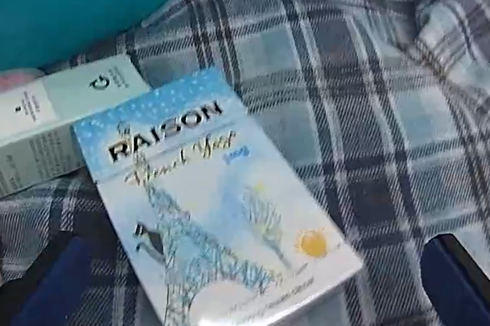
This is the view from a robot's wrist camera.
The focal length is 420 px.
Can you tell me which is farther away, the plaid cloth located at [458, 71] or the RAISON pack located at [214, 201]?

the plaid cloth

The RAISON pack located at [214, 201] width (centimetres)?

5 cm

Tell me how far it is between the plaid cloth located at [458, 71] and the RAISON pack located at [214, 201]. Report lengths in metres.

0.15 m

